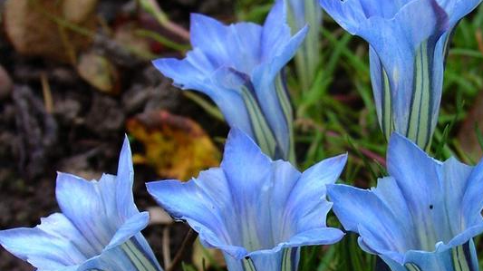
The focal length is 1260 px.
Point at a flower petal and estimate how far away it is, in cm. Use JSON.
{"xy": [125, 182], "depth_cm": 28.7}
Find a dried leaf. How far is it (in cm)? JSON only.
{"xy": [173, 144], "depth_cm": 41.7}
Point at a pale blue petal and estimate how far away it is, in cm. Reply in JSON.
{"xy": [420, 189], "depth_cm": 28.6}
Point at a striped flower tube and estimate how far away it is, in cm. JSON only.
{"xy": [258, 227], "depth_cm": 30.3}
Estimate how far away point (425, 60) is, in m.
0.298
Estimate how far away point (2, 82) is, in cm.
44.1
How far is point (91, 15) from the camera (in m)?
0.464
